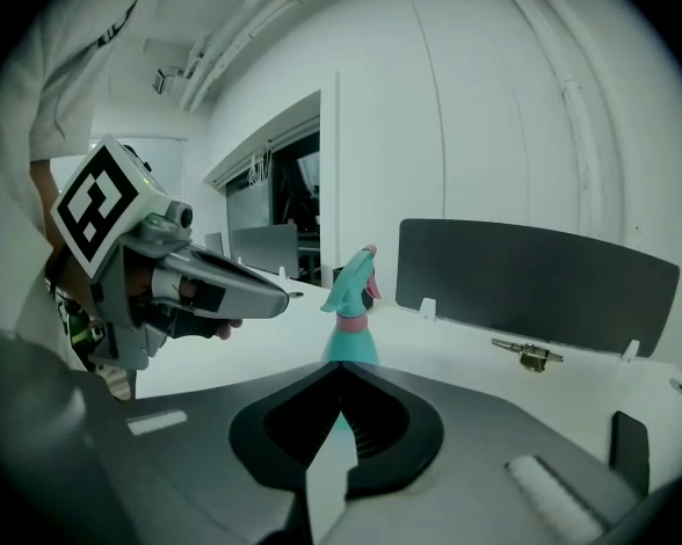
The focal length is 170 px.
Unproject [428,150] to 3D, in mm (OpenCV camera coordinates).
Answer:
(319, -444, 516)

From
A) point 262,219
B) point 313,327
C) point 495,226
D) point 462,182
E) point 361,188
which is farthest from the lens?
point 262,219

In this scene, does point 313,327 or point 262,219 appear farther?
point 262,219

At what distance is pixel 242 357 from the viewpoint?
0.29 metres

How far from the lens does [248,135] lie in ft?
3.54

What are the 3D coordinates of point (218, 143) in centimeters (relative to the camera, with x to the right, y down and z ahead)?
(-138.8, -145.7, 145.5)

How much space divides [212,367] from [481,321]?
22.30 inches

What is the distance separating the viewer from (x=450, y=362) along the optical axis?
0.871 ft

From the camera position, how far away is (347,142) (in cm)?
68.1

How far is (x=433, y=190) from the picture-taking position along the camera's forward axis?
1.792ft

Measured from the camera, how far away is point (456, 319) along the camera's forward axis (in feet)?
1.21

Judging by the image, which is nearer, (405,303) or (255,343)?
(255,343)

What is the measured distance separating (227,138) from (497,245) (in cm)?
219.9

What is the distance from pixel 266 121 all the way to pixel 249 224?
1089 millimetres

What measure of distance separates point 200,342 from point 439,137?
0.94m

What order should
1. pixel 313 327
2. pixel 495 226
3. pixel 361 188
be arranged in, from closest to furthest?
pixel 495 226 → pixel 313 327 → pixel 361 188

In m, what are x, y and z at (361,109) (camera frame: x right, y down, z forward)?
(0.091, -0.728, 0.605)

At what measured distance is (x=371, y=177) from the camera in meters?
0.66

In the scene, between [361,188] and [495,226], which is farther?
[361,188]

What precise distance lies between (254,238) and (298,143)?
0.81m

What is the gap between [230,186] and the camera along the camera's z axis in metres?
1.95

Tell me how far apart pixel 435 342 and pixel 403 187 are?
0.55 metres

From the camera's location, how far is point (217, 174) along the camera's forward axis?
5.662ft
